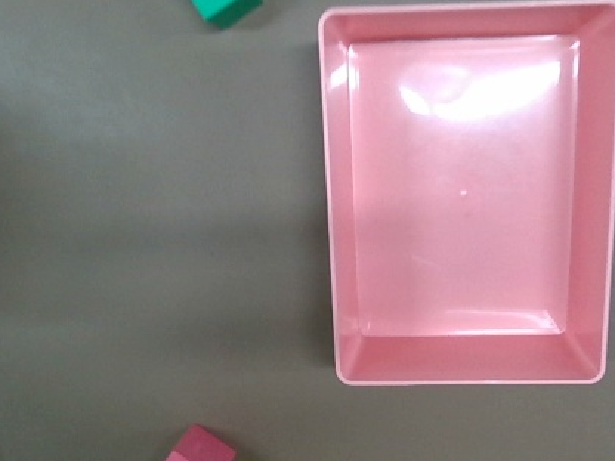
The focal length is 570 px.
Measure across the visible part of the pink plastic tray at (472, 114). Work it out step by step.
Real span ≈ 32.4 cm
Edge pixels: (472, 4), (476, 381)
Span in the image = √((476 − 472)² + (381 − 4)²) = 377 px
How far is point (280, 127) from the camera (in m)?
0.568
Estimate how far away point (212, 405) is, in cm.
64.9
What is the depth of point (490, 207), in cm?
57.4
